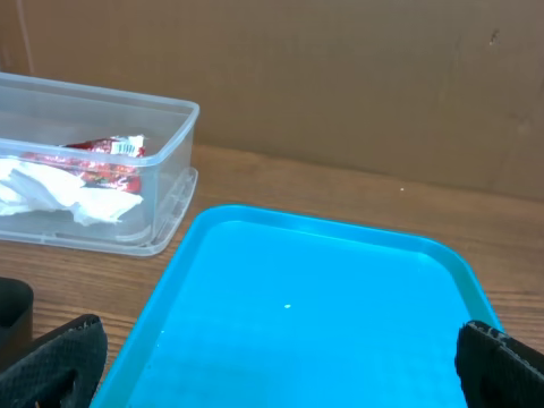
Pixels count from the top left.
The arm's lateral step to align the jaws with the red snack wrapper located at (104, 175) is 16 cm left.
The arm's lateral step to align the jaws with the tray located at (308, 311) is 2 cm right.
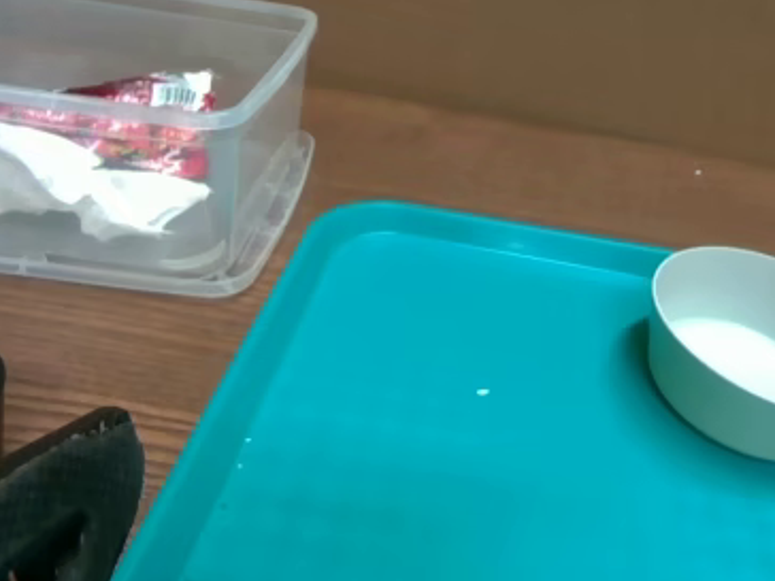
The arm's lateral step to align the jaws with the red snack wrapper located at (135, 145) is 16 cm left.
